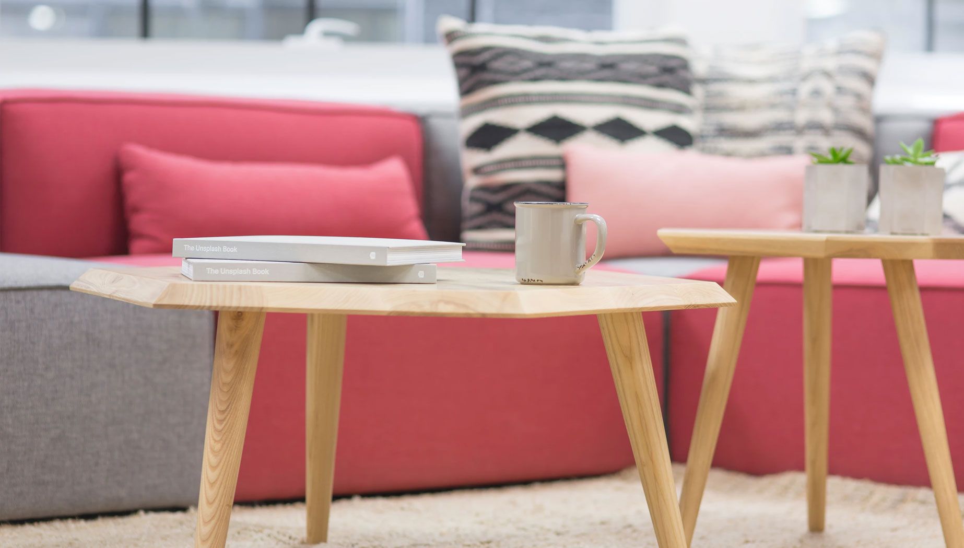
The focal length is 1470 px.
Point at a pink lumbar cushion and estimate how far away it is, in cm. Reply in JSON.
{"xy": [260, 199], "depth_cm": 267.6}
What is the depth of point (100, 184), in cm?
271.4
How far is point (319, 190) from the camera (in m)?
2.733
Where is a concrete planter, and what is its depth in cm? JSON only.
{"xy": [911, 200], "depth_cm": 203.4}
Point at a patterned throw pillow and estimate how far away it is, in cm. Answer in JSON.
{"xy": [556, 109], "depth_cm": 294.8}
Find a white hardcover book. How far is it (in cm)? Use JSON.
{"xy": [321, 250], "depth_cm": 165.3}
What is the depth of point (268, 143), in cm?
288.3
